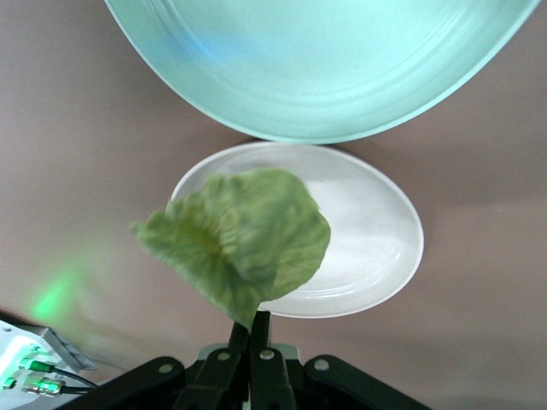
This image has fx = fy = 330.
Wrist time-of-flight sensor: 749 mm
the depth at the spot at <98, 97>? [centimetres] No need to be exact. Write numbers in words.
Twenty-three centimetres.
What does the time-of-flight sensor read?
The time-of-flight sensor reads 749 mm.
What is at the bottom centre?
It is the robot's black gripper.
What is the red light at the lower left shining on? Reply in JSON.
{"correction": "The light is green, not red", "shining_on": "the tabletop"}
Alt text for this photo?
A robot gripper holds a leafy green over a white plate, with a mint-green dish nearby.
